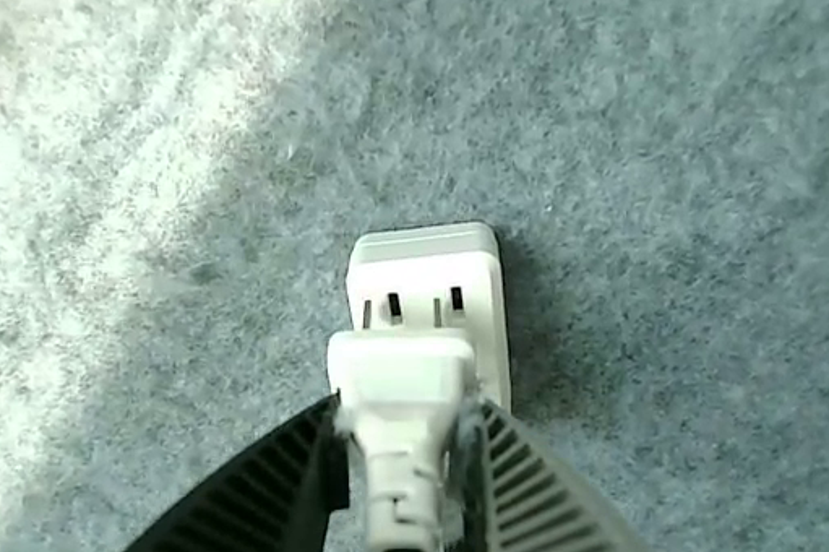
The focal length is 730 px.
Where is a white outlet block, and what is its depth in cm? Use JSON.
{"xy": [424, 284], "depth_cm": 14.1}
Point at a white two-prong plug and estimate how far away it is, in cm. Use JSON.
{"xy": [398, 390], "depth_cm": 12.3}
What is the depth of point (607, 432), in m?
0.177
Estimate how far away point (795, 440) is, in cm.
17.7
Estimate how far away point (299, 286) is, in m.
0.161
